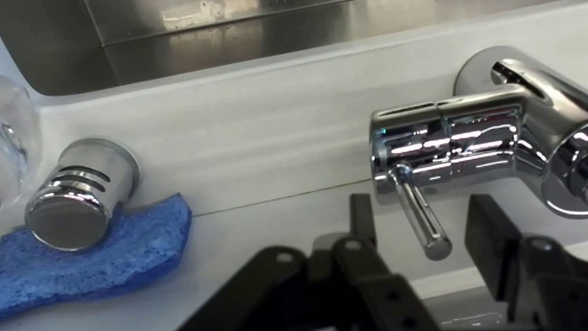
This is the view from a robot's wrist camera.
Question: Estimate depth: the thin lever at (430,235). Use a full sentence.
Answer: As far as I can tell, the thin lever at (430,235) is 163 millimeters from the camera.

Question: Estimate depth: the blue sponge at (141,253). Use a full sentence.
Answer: As far as I can tell, the blue sponge at (141,253) is 242 millimeters from the camera.

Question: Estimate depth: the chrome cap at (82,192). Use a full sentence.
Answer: As far as I can tell, the chrome cap at (82,192) is 240 millimeters from the camera.

